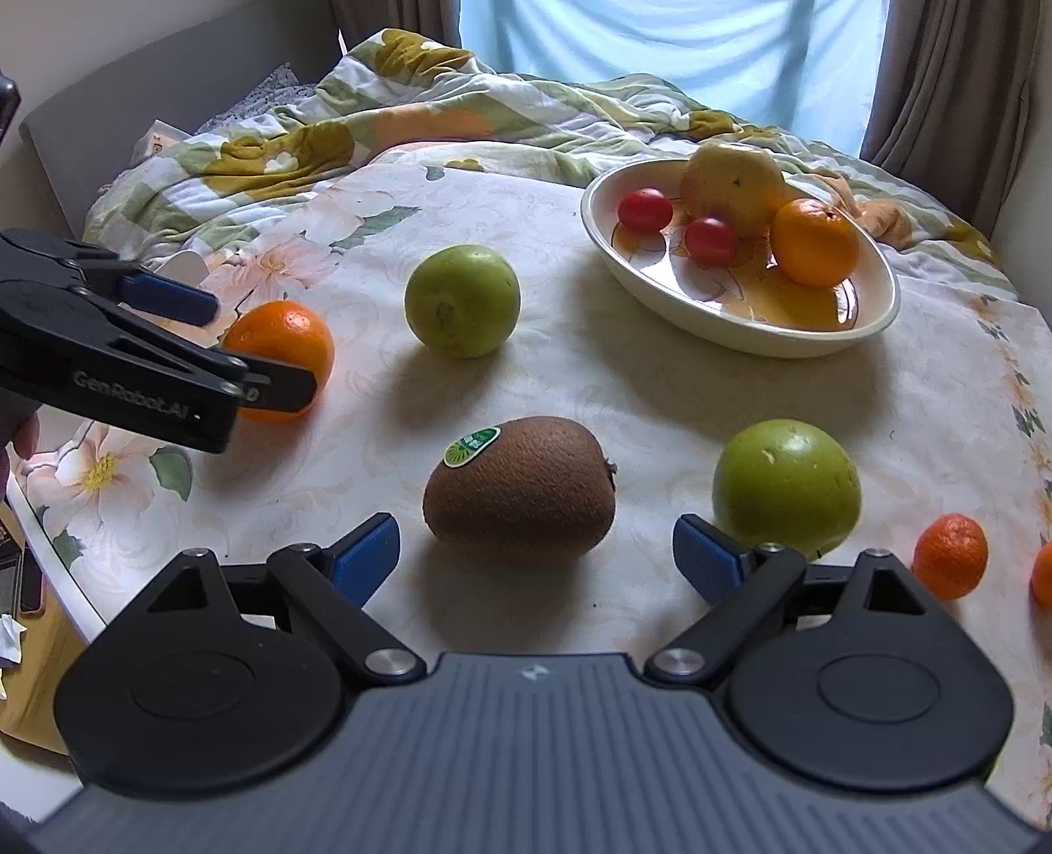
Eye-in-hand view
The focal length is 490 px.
A curtain drawn across the picture starting from the right side would cover which first, the yellowish pear @ (736,182) or the green apple @ (461,295)?
Answer:
the yellowish pear
Sliding the floral cloth @ (940,410) straight sideways out of the frame, which way is the shorter trip, right or left?
Answer:
right
Pushing the yellowish pear @ (736,182) from its left side in the image, would it travel toward the edge or the middle of the photo?
Answer:
the edge
Which side edge of the image, left or right, would the floral cloth @ (940,410) reach first if pushed sideways along the shortest route out?
Answer:
right
